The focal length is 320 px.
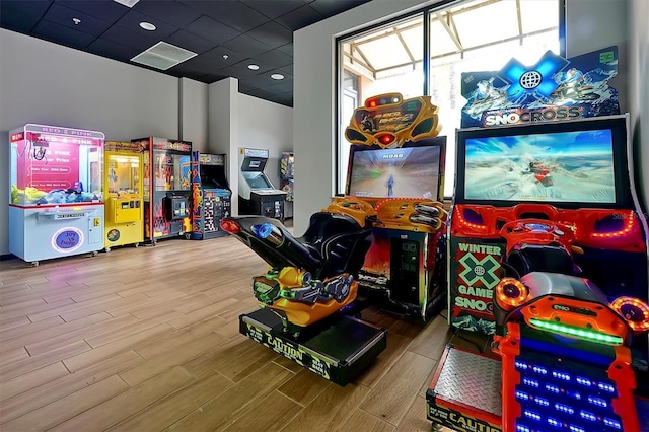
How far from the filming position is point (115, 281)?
3.49 metres

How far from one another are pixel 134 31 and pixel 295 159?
2817 millimetres

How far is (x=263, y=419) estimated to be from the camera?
1461 millimetres

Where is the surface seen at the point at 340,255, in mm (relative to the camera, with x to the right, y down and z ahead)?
(108, 269, 2205)

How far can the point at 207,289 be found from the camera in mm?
3254

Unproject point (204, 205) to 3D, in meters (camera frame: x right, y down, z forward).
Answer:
(-2.24, -0.20, 5.96)

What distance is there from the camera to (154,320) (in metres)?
2.50

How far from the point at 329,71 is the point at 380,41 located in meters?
0.73

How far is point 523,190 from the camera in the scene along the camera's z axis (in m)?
2.12

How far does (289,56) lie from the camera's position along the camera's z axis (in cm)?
526

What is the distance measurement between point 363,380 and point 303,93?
3600 mm

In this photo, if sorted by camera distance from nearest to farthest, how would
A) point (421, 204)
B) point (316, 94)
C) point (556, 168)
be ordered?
point (556, 168)
point (421, 204)
point (316, 94)

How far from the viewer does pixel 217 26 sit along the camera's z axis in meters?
4.24

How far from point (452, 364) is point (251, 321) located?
126cm

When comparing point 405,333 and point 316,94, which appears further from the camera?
point 316,94

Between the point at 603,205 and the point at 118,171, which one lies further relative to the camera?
the point at 118,171

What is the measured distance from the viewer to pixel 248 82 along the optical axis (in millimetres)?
6719

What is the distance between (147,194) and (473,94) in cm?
512

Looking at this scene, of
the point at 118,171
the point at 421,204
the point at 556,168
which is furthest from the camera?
the point at 118,171

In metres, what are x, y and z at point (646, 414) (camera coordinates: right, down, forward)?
(1.25, 0.77, 1.24)

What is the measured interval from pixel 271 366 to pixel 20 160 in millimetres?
4647

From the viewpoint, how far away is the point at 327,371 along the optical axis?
5.66 feet
